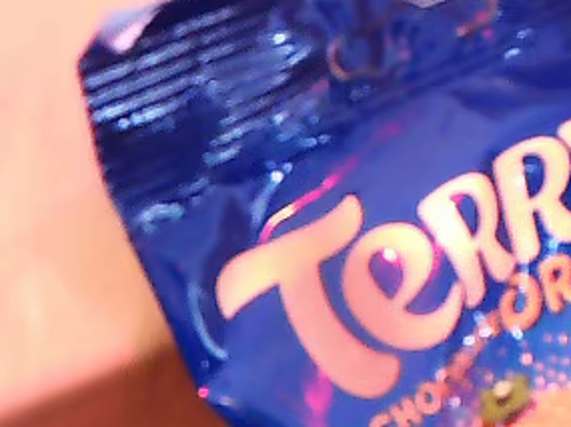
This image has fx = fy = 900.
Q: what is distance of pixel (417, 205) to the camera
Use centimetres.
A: 12 cm
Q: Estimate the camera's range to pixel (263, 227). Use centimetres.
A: 12 cm
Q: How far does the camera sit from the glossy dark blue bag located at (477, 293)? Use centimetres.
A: 12 cm
